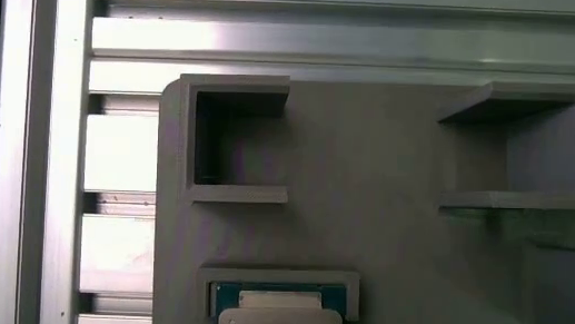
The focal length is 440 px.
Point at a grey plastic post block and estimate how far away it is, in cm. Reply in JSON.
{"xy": [525, 138], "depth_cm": 15.8}
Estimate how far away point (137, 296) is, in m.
0.18
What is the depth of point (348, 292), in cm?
15.9
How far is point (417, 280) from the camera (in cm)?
16.8
